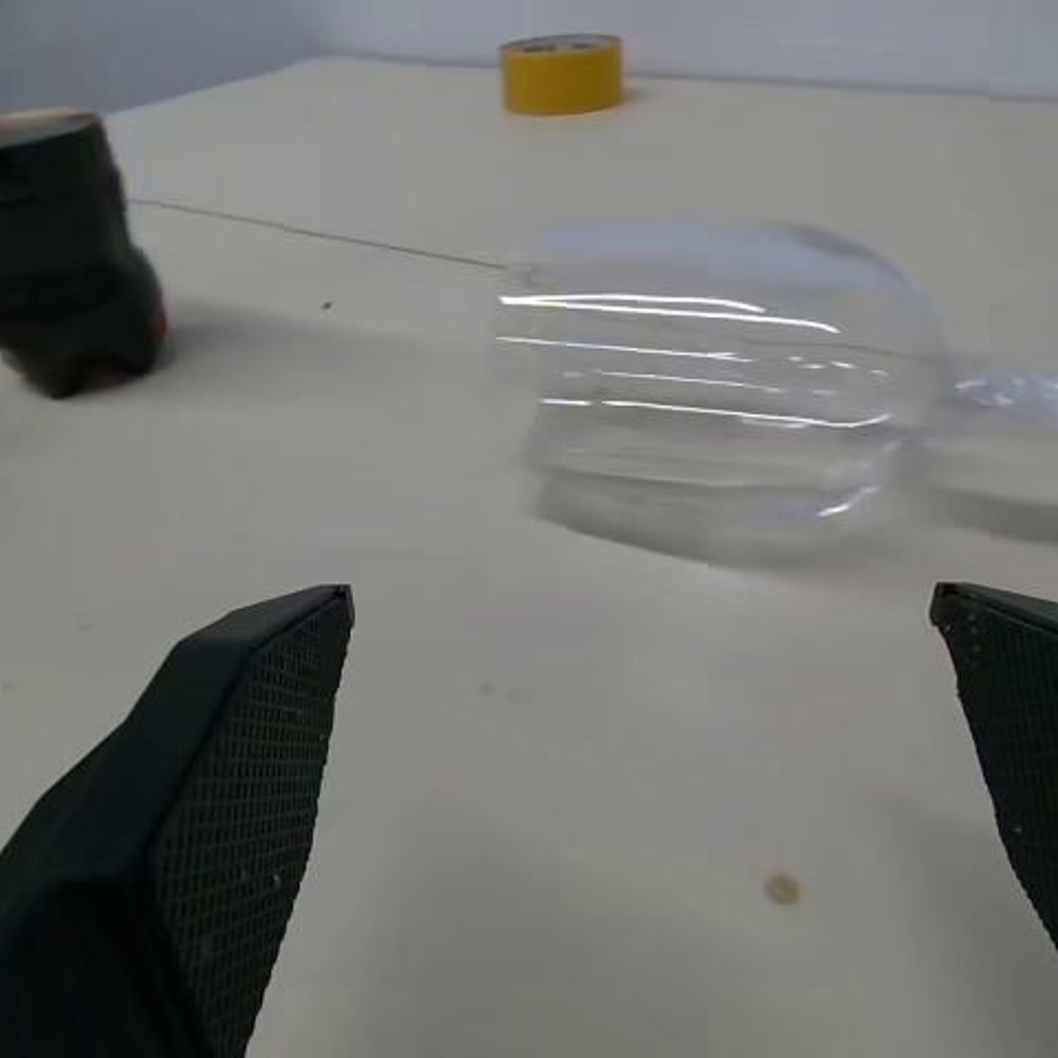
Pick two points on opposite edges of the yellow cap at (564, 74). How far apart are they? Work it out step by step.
True span ≈ 7.9 cm
Endpoints: (503, 74), (622, 74)
Span in pixels = 622 − 503 = 119 px
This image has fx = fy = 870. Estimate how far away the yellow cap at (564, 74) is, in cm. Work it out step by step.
Depth = focal length × true span / span in pixels = 870 × 7.9 / 119 = 57.8 cm
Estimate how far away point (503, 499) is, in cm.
22.4
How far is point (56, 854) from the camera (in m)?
0.057
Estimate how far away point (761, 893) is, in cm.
13.1
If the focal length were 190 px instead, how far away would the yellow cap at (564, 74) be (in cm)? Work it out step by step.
Depth = focal length × true span / span in pixels = 190 × 7.9 / 119 = 12.6 cm
